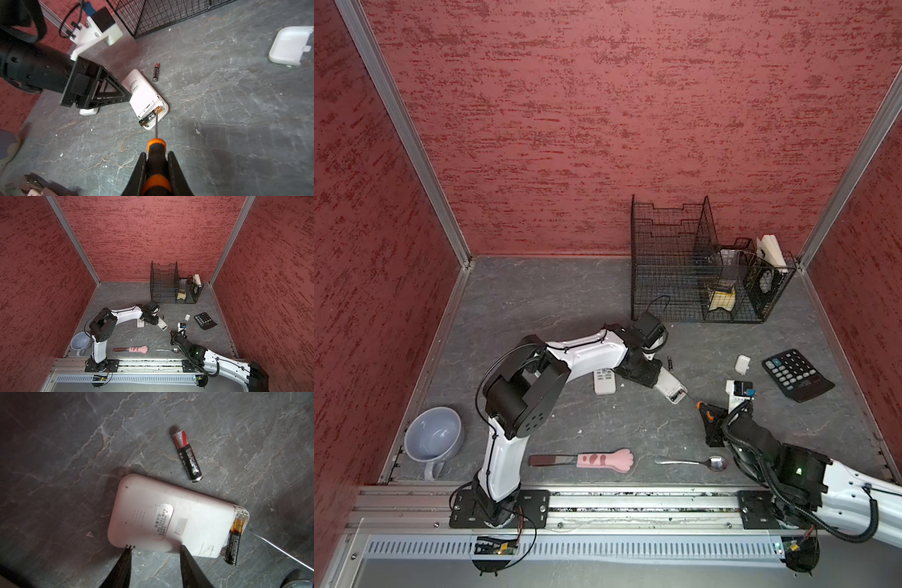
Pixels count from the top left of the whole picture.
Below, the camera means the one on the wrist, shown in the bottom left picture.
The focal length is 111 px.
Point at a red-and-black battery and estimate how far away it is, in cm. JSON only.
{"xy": [186, 454], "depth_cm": 8.9}
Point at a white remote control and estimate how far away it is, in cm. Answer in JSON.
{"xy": [144, 511], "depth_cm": 8.2}
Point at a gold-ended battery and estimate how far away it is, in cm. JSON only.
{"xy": [235, 539], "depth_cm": 10.9}
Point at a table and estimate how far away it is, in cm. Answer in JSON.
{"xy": [68, 460], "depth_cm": 7.8}
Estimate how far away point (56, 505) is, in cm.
8.1
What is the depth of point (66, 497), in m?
0.08
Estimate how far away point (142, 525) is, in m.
0.08
